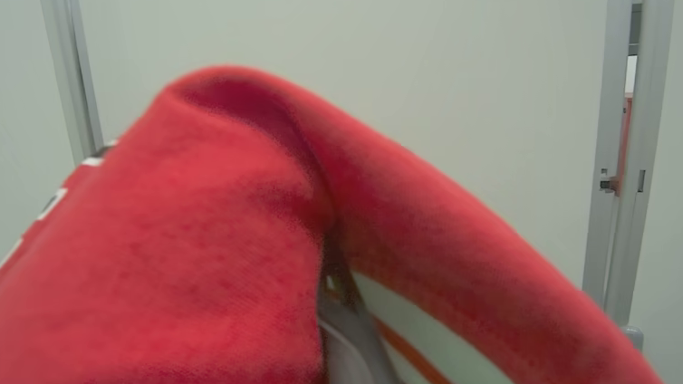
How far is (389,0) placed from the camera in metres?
0.74

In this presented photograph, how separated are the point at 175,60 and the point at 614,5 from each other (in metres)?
0.73

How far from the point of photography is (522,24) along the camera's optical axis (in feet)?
2.34

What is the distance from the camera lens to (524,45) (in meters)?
0.72

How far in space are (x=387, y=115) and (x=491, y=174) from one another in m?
0.20

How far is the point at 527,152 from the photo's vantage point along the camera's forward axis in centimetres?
75.3

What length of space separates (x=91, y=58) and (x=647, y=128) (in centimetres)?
101.5

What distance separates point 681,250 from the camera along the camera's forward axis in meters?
0.73

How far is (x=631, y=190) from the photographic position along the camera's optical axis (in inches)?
28.82

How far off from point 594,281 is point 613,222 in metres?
0.10

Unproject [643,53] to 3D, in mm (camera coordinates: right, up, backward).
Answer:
(431, 198, -691)

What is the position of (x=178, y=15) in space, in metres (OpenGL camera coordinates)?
(-0.311, 0.338, -0.827)

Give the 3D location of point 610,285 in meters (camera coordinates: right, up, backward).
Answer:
(0.435, -0.154, -0.767)

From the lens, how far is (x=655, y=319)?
762 mm

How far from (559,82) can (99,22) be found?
2.822 feet

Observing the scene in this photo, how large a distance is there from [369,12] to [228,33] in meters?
0.26

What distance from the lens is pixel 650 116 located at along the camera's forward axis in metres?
0.70

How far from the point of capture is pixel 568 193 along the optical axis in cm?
75.4
